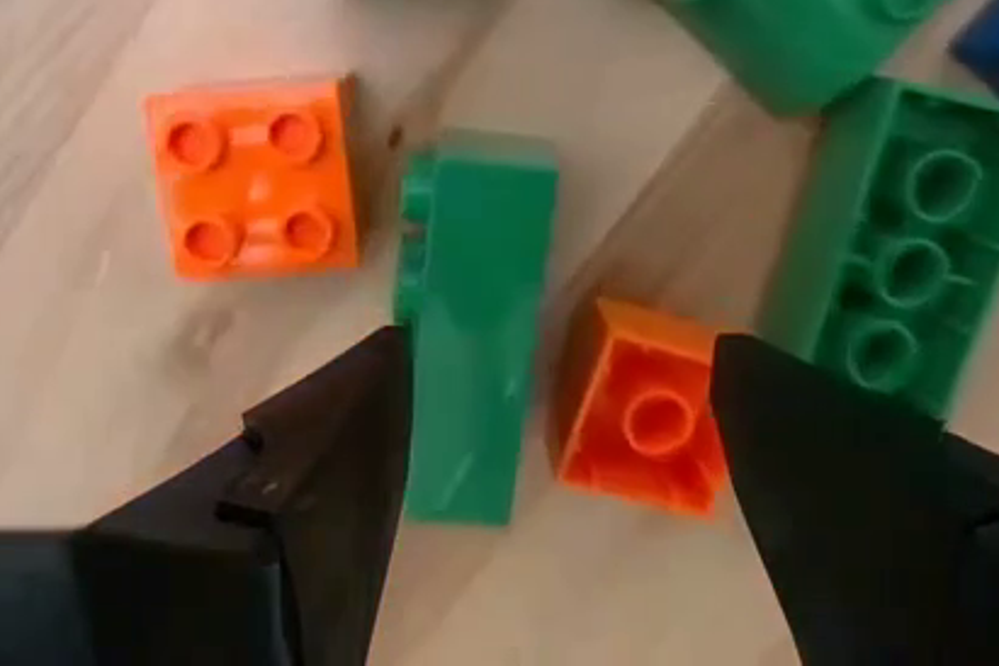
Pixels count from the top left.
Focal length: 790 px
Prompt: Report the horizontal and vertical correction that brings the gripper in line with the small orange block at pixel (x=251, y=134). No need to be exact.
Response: Translate 5 cm left and 3 cm up.

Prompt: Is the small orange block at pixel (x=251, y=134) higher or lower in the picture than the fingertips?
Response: In the picture, the small orange block at pixel (x=251, y=134) appears higher than the fingertips.

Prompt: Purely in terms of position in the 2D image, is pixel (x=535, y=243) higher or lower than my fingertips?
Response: Pixel (x=535, y=243) is higher in the 2D image.

